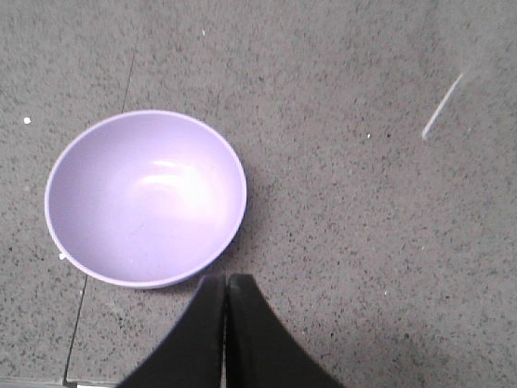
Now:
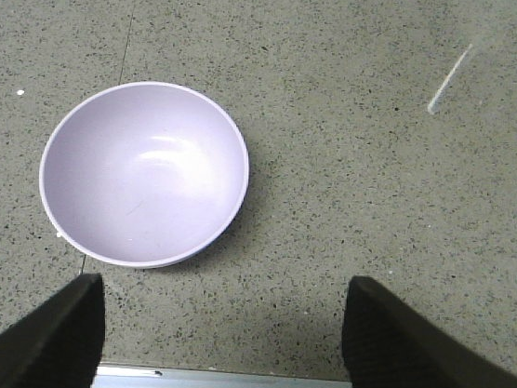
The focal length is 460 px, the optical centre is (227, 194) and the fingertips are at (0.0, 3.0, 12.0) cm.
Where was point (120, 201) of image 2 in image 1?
[122, 224]
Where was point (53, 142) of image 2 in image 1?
[58, 168]
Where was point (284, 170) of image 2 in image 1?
[280, 194]
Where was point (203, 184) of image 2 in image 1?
[202, 207]
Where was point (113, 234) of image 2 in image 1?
[115, 255]
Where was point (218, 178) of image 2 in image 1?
[217, 202]
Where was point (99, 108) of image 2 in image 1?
[103, 135]
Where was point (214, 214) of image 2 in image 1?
[213, 236]
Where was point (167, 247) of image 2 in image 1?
[167, 268]
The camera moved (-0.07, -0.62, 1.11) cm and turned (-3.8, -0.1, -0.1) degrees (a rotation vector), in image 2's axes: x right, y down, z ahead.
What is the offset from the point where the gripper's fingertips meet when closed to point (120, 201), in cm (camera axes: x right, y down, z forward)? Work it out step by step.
In image 1: (122, 224)
Lens distortion: small
Corrected for the turn = (122, 224) rotated by (3.8, 0.1, 0.1) degrees = (123, 193)
Parallax in y = 193 - 201 = -8 px, too small to triangulate
Depth by eye ≈ 33.8 cm
Right of the camera = (x - centre x) · depth / focal length = (120 - 227) · 33.8 / 460 = -7.9 cm
Down from the camera = (y - centre y) · depth / focal length = (201 - 194) · 33.8 / 460 = 0.5 cm
Offset = (right, down, depth) - fingertips = (-7.9, 0.5, 33.8) - (0.0, 3.0, 12.0) = (-7.9, -2.5, 21.8) cm
If I closed now, would that point be between the fingertips? no
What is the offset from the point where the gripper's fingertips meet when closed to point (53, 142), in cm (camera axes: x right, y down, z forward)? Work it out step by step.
In image 1: (58, 168)
Lens distortion: small
Corrected for the turn = (58, 168) rotated by (3.8, 0.1, 0.1) degrees = (58, 137)
Parallax in x = 58 - 53 = 5 px, too small to triangulate
Depth by eye ≈ 30.7 cm
Right of the camera = (x - centre x) · depth / focal length = (53 - 227) · 30.7 / 460 = -11.6 cm
Down from the camera = (y - centre y) · depth / focal length = (142 - 194) · 30.7 / 460 = -3.5 cm
Offset = (right, down, depth) - fingertips = (-11.6, -3.5, 30.7) - (0.0, 3.0, 12.0) = (-11.6, -6.5, 18.7) cm
If I closed now, would that point be between the fingertips? no
